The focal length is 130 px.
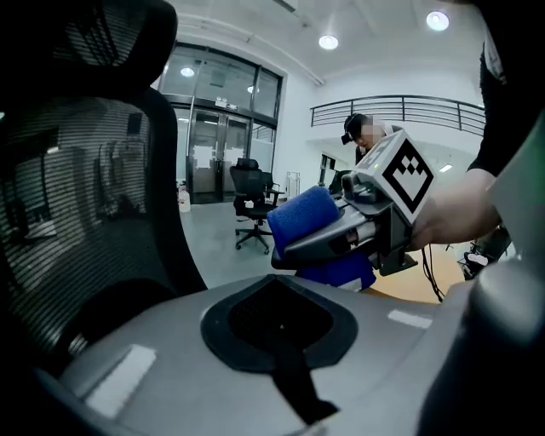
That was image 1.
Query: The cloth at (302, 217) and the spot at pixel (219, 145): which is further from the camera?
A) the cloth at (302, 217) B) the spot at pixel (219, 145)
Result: B) the spot at pixel (219, 145)
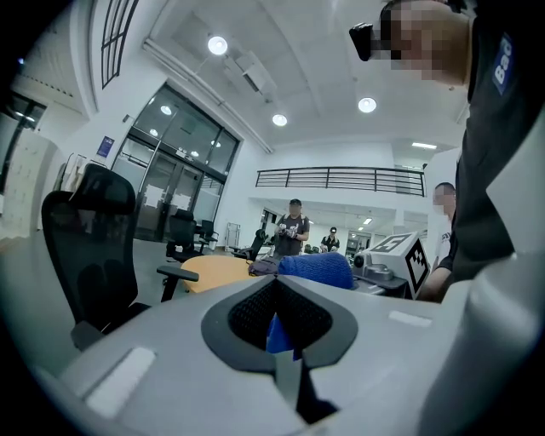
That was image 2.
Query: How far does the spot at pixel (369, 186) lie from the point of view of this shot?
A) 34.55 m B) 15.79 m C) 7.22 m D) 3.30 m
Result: D) 3.30 m
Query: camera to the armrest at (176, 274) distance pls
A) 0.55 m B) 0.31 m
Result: A) 0.55 m
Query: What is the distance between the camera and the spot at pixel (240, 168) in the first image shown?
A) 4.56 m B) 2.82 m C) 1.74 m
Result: C) 1.74 m
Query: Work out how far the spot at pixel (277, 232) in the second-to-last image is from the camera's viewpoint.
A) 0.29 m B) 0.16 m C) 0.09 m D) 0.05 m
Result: B) 0.16 m
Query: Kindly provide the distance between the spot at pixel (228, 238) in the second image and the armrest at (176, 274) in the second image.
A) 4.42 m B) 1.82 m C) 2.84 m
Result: A) 4.42 m
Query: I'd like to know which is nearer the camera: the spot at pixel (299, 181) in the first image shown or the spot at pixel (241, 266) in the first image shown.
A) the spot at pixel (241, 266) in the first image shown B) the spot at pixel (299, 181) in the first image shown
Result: A) the spot at pixel (241, 266) in the first image shown
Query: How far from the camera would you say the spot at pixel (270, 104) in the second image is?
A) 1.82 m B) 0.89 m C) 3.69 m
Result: C) 3.69 m
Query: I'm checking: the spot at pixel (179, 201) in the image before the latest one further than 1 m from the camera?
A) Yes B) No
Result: A) Yes
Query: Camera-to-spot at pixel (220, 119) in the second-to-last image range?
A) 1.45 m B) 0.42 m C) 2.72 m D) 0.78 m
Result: C) 2.72 m
